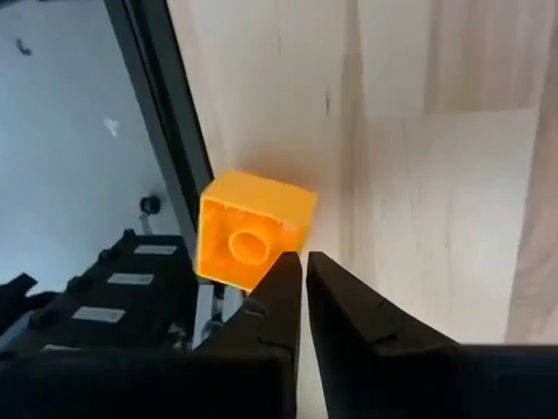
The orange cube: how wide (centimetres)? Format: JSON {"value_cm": 3.3}
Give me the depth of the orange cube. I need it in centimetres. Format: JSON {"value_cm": 11.6}
